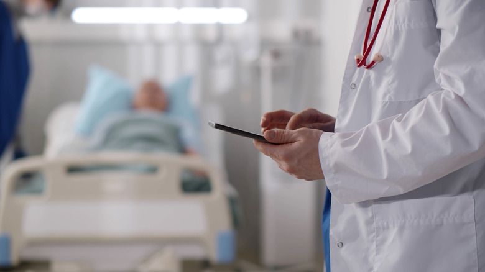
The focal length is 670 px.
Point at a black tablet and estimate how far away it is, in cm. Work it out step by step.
Position in the image: (239, 131)
Opposite edges: (209, 123), (274, 143)
Size in the image = sqrt((274 - 209)**2 + (143 - 123)**2) = 68 px
Physical size ~ 15.3 cm
Distance from the camera = focal length * physical size / size in the image = 670 * 15.3 / 68 = 150.8 cm
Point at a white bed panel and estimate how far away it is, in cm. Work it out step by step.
Position in the image: (114, 218)
Opposite edges: (23, 219), (206, 217)
Size in the image = sqrt((206 - 23)**2 + (219 - 217)**2) = 183 px
Physical size ~ 64.3 cm
Distance from the camera = focal length * physical size / size in the image = 670 * 64.3 / 183 = 235.4 cm
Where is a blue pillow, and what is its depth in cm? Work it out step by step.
Position in the image: (102, 99)
Opposite edges: (79, 133), (117, 75)
Size in the image = sqrt((117 - 79)**2 + (133 - 75)**2) = 69 px
Physical size ~ 35.0 cm
Distance from the camera = focal length * physical size / size in the image = 670 * 35.0 / 69 = 339.9 cm
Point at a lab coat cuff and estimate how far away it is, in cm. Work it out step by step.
Position in the image: (328, 165)
Opposite edges: (323, 133), (339, 201)
Size in the image = sqrt((339 - 323)**2 + (201 - 133)**2) = 70 px
Physical size ~ 15.3 cm
Distance from the camera = focal length * physical size / size in the image = 670 * 15.3 / 70 = 146.4 cm
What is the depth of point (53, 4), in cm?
344.5
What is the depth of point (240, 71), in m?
3.54
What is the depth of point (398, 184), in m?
1.44
